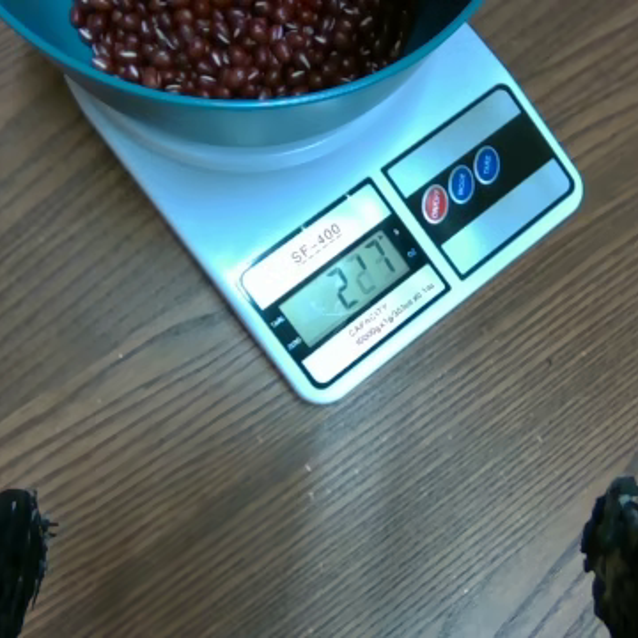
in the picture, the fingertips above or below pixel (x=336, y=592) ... above
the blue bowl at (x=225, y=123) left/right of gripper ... left
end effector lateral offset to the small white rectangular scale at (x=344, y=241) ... right by 8mm
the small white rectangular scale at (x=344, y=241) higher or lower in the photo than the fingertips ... higher
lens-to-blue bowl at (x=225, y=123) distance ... 158mm
